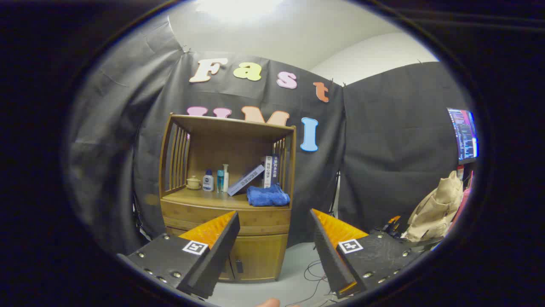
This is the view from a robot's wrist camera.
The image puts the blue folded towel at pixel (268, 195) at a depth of 53.6 cm.
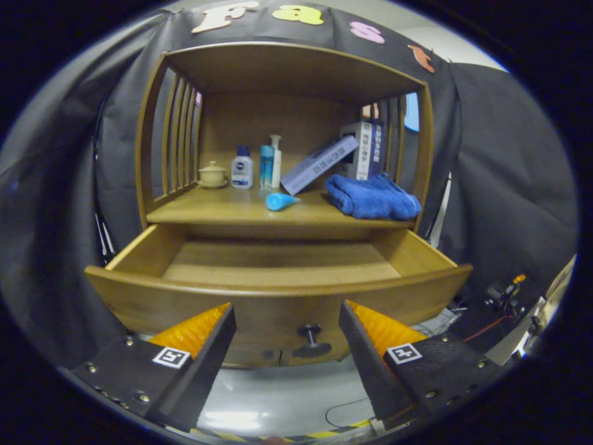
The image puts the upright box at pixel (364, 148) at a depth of 48.7 cm.
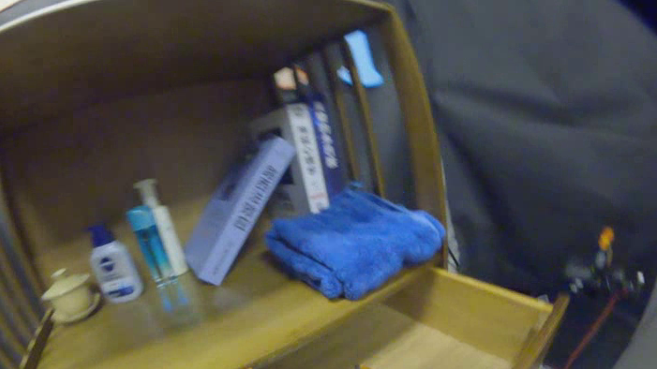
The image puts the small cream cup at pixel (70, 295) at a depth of 28.0 cm.
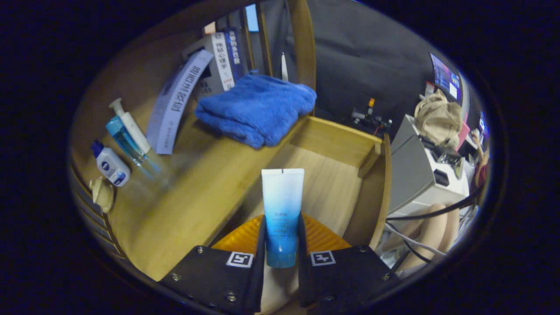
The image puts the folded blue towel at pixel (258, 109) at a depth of 18.4 cm.
